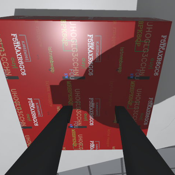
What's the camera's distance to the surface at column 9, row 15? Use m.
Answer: approx. 0.150 metres
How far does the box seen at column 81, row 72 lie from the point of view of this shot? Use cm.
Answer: approx. 13.0 centimetres
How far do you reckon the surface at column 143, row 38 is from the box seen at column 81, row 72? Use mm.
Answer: approx. 57 millimetres
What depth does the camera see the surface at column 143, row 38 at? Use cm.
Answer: approx. 11.3 centimetres
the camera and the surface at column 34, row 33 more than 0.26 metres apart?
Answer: no
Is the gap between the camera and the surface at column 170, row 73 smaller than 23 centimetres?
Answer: yes
